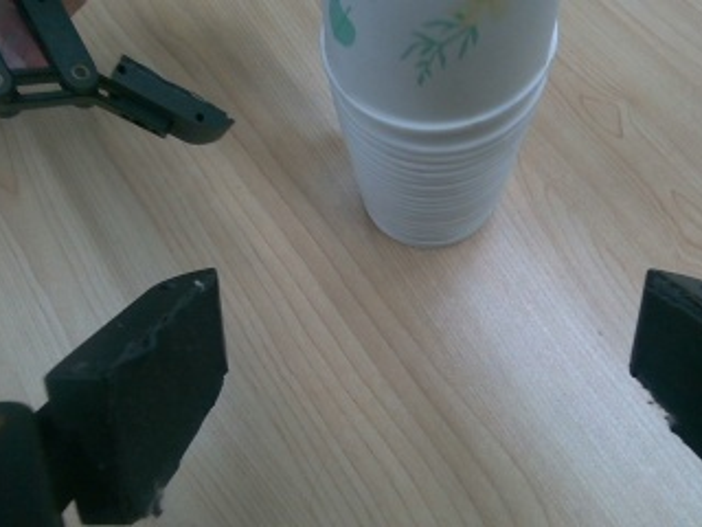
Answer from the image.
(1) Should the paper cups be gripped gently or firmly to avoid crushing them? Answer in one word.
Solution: Gently
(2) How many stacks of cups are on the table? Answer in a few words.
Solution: One stack
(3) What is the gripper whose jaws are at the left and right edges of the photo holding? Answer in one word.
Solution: Nothing
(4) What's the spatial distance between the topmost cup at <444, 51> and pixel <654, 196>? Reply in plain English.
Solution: 174 mm
